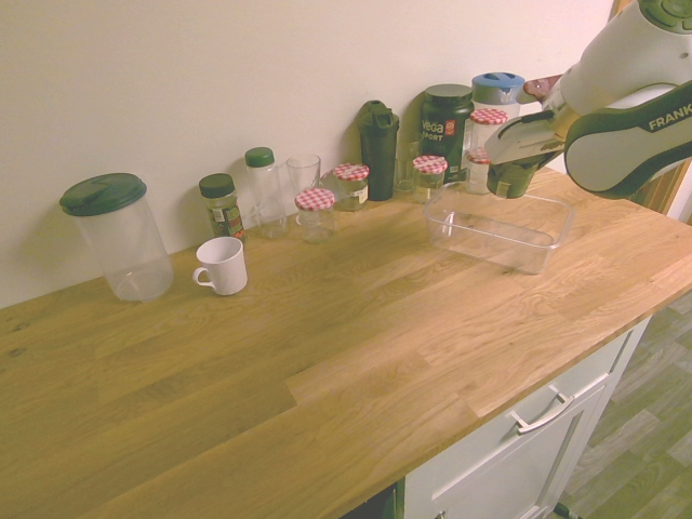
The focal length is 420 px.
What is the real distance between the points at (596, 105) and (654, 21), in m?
0.11
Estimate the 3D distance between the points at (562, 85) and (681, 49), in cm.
13.2
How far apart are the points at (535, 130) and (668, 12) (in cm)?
18.3
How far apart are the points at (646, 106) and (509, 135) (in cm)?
20.6
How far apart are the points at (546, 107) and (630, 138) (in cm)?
19.1
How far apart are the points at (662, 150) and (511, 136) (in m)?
0.21
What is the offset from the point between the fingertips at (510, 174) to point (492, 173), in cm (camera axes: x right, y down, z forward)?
-4.1, 0.3, -2.3
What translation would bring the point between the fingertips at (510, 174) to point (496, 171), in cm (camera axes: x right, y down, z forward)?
-4.1, 0.3, -4.3
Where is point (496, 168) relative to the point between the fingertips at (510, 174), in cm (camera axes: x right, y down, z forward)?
-4.2, -0.2, -4.7
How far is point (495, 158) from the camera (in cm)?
62.3
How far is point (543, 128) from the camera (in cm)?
58.6
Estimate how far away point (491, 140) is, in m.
0.62
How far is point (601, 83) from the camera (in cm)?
49.1
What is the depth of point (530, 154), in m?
0.64
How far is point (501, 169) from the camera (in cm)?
69.9
